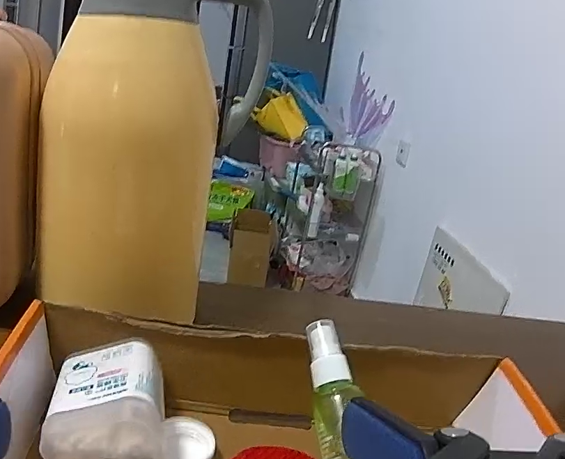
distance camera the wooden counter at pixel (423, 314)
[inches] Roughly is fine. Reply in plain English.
The estimated depth of the wooden counter at pixel (423, 314) from the camera is 22 in.
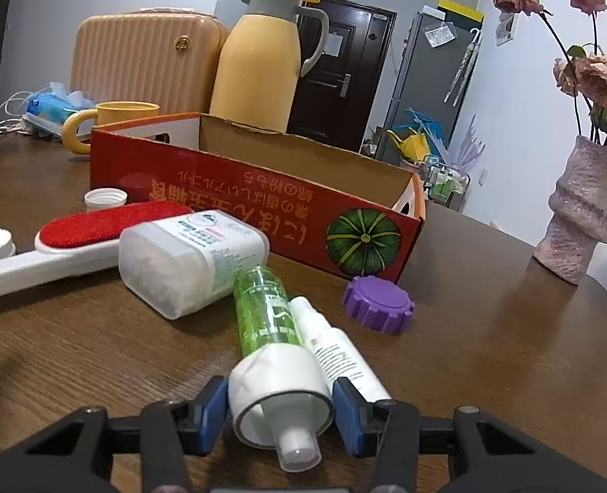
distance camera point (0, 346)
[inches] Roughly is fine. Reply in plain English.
The estimated depth of point (0, 346) from the camera is 6 in.
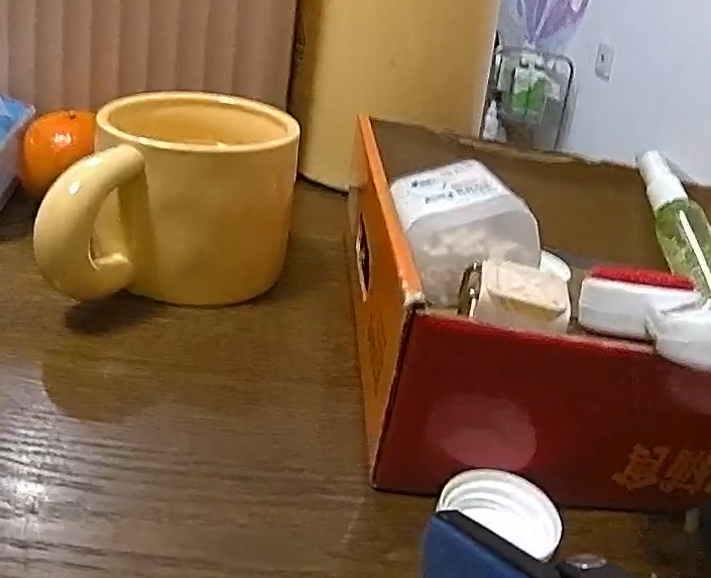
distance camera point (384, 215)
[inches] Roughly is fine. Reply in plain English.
The estimated depth of point (384, 215) from the camera is 11 in.
